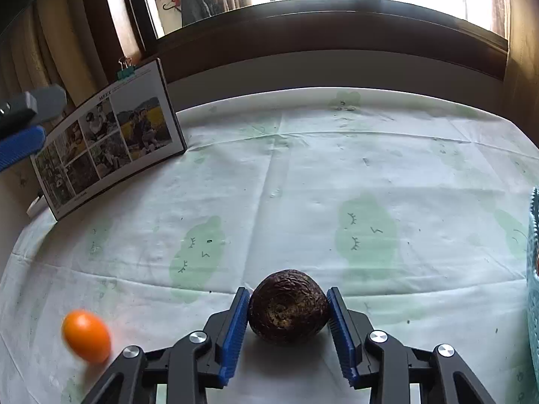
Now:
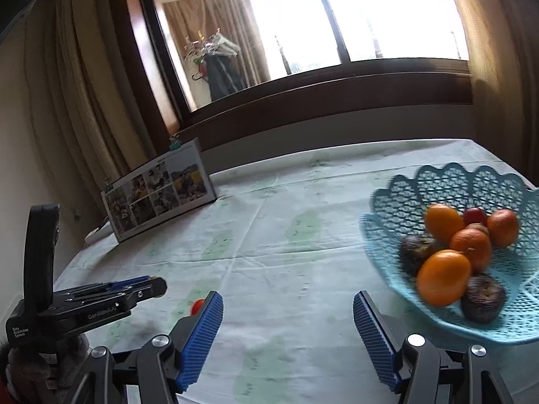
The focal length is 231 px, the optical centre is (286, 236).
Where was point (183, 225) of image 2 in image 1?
[136, 197]
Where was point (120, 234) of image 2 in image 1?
[57, 208]
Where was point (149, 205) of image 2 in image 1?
[88, 164]
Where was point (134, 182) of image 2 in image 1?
[67, 134]
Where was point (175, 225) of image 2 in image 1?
[124, 196]
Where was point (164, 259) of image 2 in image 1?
[108, 270]
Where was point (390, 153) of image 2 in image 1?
[438, 114]
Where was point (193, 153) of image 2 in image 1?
[153, 80]
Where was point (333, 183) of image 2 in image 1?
[383, 145]
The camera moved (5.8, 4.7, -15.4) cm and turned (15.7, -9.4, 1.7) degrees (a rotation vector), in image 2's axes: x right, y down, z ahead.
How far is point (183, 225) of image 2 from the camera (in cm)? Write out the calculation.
Match in image 1: (136, 197)
Lens distortion: too large to triangulate
Depth ≈ 41.5 cm
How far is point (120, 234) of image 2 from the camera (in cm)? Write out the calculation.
Match in image 1: (57, 208)
Lens distortion: too large to triangulate
Depth ≈ 46.6 cm
